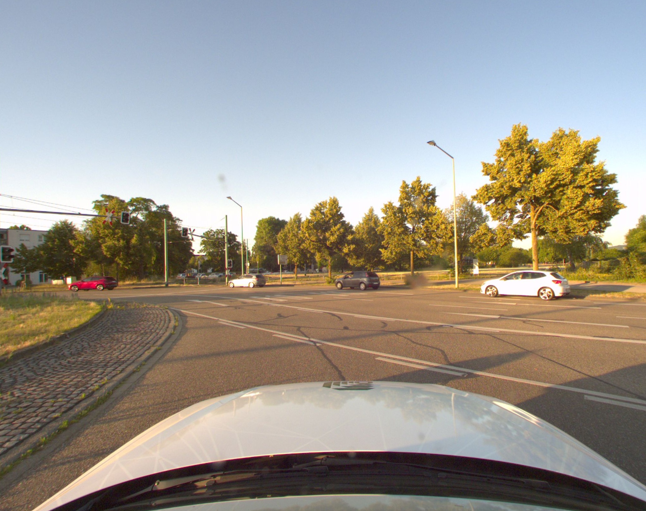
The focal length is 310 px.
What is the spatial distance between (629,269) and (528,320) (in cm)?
2334

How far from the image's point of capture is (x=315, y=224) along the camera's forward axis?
106 feet

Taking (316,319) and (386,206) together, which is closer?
(316,319)

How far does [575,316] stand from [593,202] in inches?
372

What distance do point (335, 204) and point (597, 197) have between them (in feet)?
73.1

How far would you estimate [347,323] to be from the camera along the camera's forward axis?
8.74 m

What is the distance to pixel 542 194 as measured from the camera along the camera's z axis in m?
15.9

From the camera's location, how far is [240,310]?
39.7 ft

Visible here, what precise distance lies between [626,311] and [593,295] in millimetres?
5633

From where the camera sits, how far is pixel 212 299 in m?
17.5

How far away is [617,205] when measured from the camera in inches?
641

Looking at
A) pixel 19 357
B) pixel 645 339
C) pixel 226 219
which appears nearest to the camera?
pixel 19 357

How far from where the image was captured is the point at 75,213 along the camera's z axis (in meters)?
22.9

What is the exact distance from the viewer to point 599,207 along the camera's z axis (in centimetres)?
1516

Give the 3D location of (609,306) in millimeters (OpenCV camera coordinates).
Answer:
(11157, 1950, 11117)

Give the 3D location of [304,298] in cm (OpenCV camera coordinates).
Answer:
(-97, 237, 1720)

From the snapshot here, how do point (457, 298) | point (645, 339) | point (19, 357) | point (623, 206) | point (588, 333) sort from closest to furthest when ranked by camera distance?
point (19, 357) < point (645, 339) < point (588, 333) < point (457, 298) < point (623, 206)

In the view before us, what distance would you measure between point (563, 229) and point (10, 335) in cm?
2190

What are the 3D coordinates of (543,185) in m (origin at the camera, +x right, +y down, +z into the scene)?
(11.62, -3.65, 15.47)

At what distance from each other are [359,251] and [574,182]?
21.2m

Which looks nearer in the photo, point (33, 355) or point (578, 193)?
point (33, 355)

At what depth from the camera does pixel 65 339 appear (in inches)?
275

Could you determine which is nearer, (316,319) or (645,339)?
(645,339)
